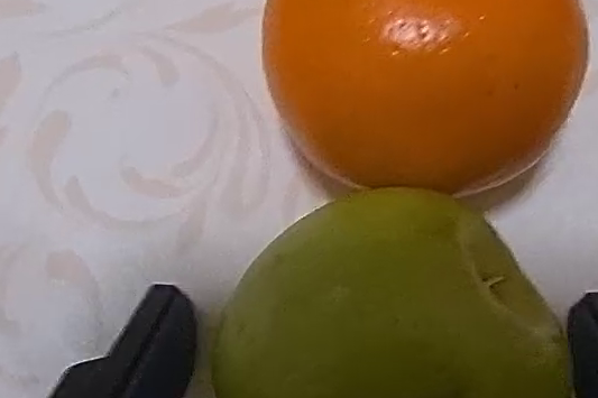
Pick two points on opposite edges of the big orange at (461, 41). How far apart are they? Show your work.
True size ≈ 5.6 cm
Endpoints: (261, 30), (588, 49)
Size in pixels = √((588 - 261)² + (49 - 30)²) = 328 px
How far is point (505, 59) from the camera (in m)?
0.105
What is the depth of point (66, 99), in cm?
14.1
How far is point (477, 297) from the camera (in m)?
0.083
